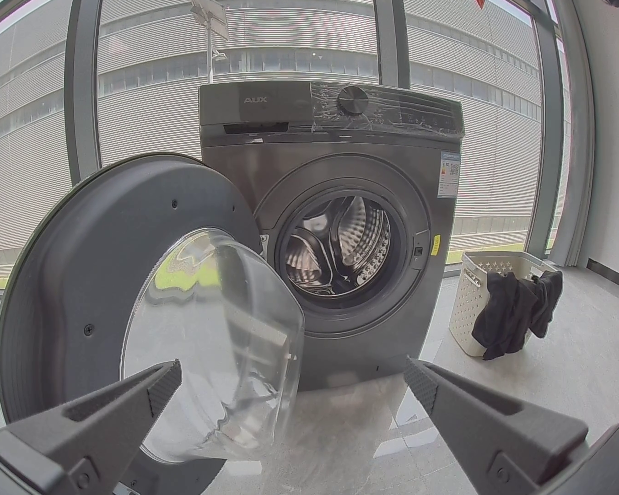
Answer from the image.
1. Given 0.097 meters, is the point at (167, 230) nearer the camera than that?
no
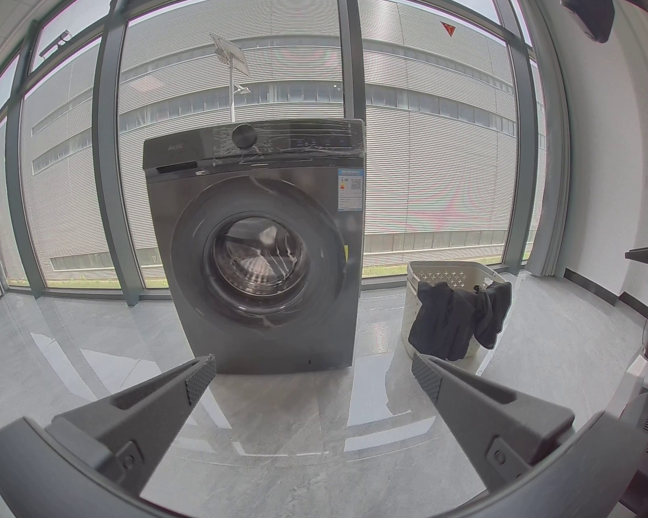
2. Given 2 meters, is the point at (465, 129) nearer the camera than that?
yes
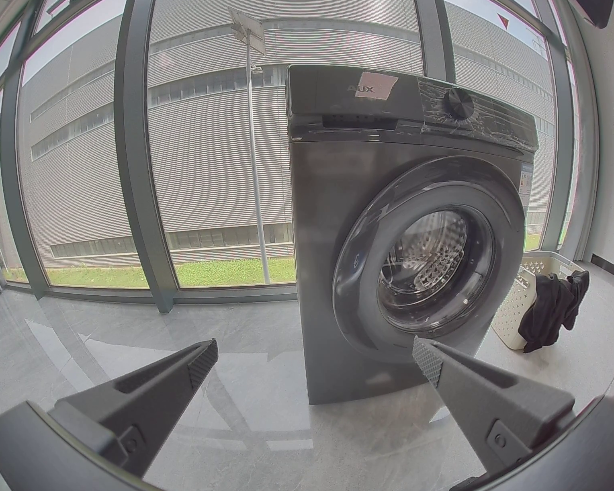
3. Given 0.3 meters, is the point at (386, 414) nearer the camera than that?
no
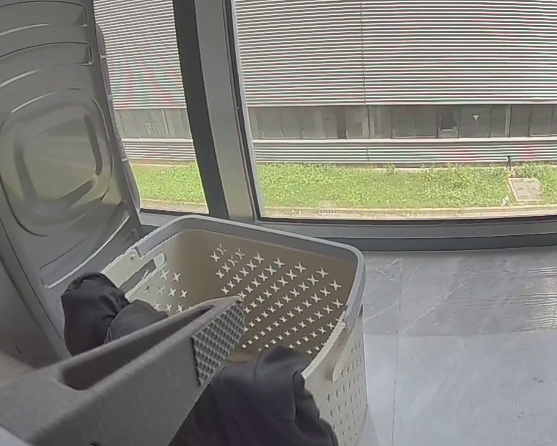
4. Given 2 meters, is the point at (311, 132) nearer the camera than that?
yes
